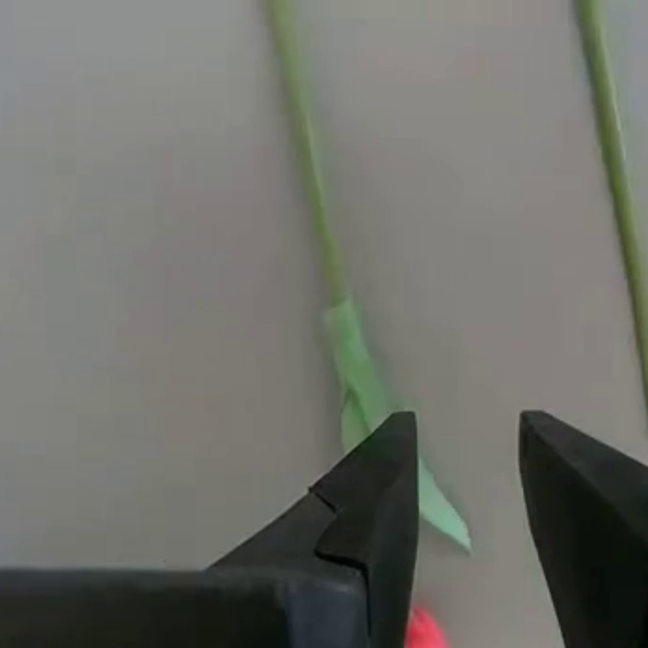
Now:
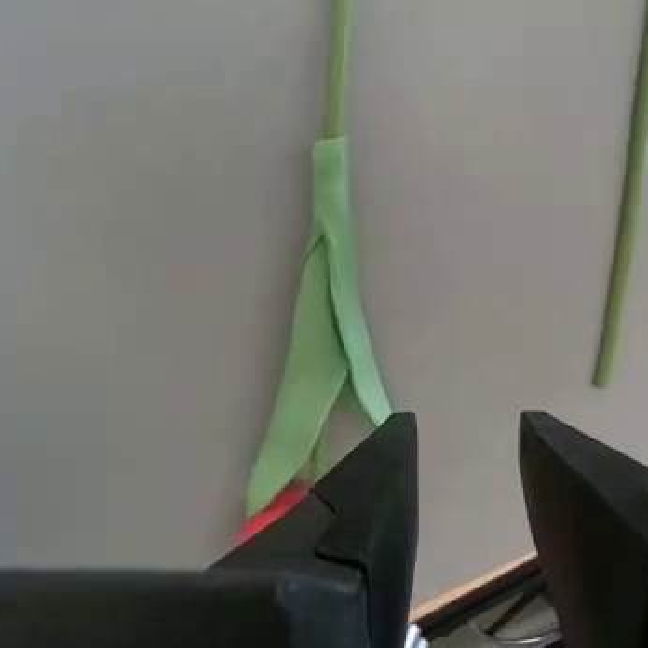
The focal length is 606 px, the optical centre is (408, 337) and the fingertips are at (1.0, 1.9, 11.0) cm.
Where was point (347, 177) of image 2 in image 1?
[360, 329]
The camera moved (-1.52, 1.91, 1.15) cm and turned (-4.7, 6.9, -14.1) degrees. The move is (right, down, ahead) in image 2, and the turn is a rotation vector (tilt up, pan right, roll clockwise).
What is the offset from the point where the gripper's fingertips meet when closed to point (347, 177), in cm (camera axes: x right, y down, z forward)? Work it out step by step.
Same point in image 1: (360, 329)
Lens distortion: small
With the camera's turn undone = (360, 329) rotated by (4.7, -6.9, 14.1) degrees = (295, 258)
Disparity in y = 258 − 177 = 81 px
Pixels from centre = 258 − 337 = -79 px
Depth = (focal length × move down − pixels from centre × move ahead) ÷ disparity = (606 × 1.91 − (-79) × 1.15) ÷ 81 = (1157.46 − (-90.85)) ÷ 81 = 1248.31 ÷ 81 = 15.4 cm
Right of the camera = (x − centre x) × depth ÷ focal length = (347 − 408) × 15.4 ÷ 606 = -1.6 cm
Down from the camera = (y − centre y) × depth ÷ focal length = (177 − 337) × 15.4 ÷ 606 = -4.1 cm
From the fingertips = (right, down, depth) − fingertips = (-1.6, -4.1, 15.4) − (1.0, 1.9, 11.0) = (-2.6, -6.0, 4.4) cm
Between the fingers? no
